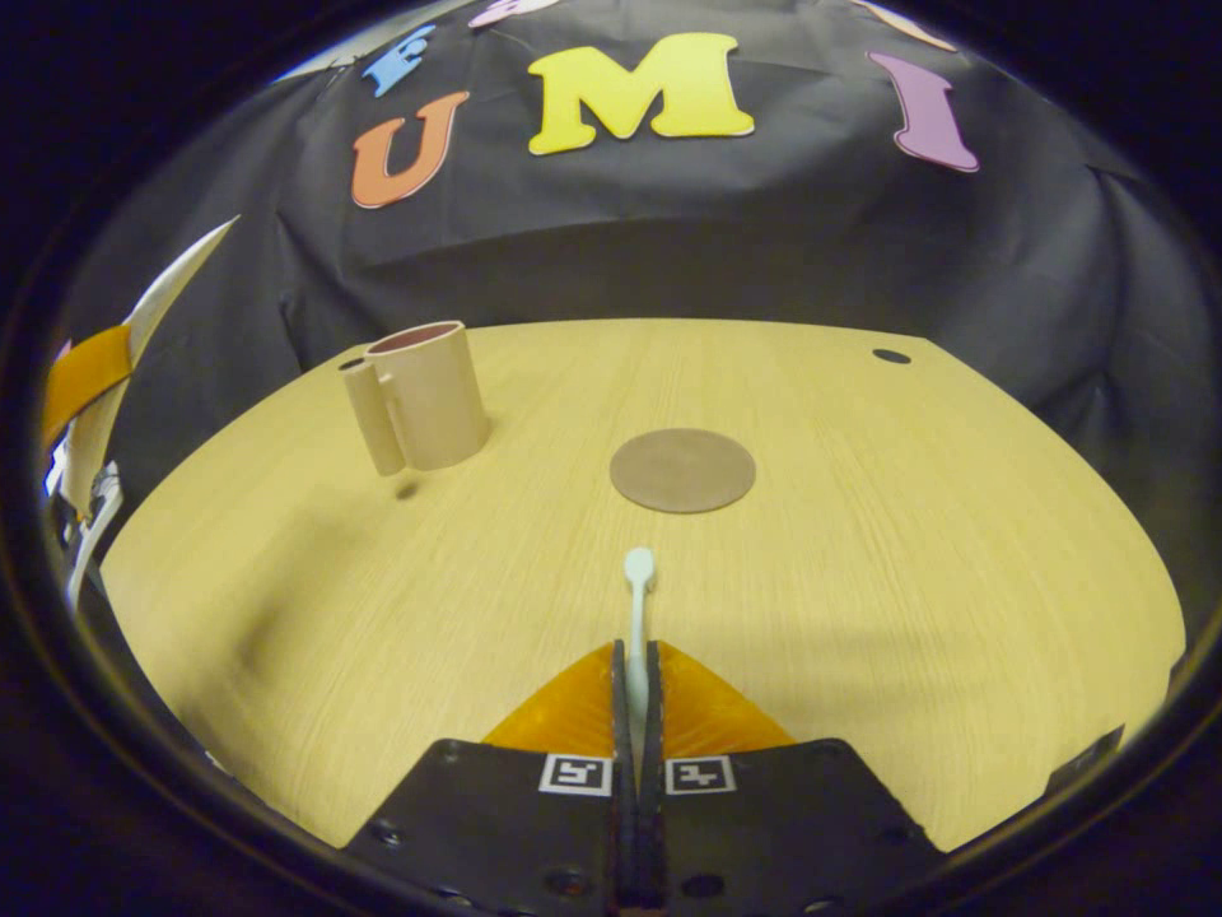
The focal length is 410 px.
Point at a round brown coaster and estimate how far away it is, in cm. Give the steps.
Location: (681, 469)
Edges: (610, 471), (755, 471)
Size in the image = 755 - 610 = 145 px
True size ≈ 9.1 cm
Depth = focal length * true size / size in the image = 410 * 9.1 / 145 = 25.7 cm
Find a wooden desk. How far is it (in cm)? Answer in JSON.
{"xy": [908, 573], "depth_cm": 16.8}
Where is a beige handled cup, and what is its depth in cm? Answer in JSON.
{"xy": [423, 395], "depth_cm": 23.3}
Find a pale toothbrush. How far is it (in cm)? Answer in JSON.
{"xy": [638, 599], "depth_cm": 16.3}
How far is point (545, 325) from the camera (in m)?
0.602
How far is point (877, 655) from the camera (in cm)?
13.3
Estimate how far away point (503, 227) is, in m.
0.526
